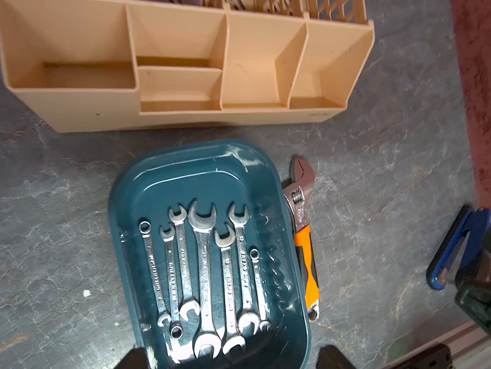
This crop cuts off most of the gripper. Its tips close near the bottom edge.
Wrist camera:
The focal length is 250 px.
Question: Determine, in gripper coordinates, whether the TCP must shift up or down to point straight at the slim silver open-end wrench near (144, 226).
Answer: down

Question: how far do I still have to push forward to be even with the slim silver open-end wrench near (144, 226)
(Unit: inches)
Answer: 7.1

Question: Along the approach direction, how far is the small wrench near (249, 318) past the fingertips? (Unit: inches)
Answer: 6.3

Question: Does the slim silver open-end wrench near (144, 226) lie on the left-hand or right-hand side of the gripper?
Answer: left

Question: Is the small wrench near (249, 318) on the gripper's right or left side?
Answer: right

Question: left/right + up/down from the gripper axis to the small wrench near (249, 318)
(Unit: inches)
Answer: 0.8 right and 6.2 down

